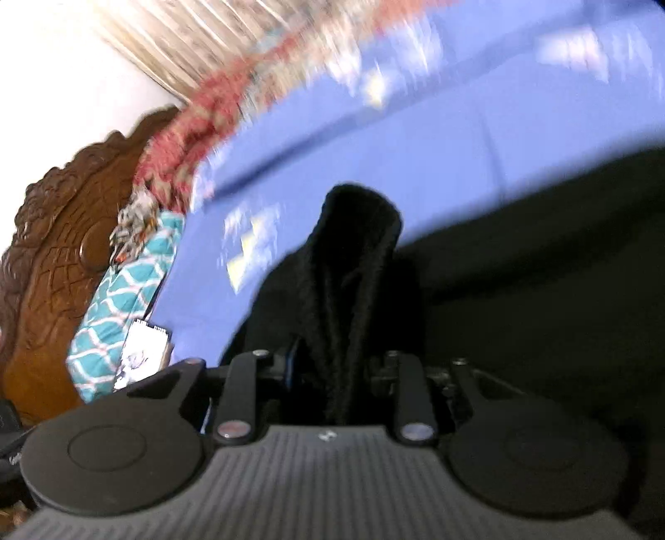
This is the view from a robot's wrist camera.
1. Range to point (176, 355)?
It's roughly 44.2 centimeters from the lens.
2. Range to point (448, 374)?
It's roughly 8.3 centimeters from the lens.
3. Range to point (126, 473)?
It's roughly 3.7 centimeters from the lens.
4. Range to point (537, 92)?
It's roughly 21.2 centimeters from the lens.
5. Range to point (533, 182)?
It's roughly 18.0 centimeters from the lens.
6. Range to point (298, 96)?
It's roughly 55.6 centimeters from the lens.
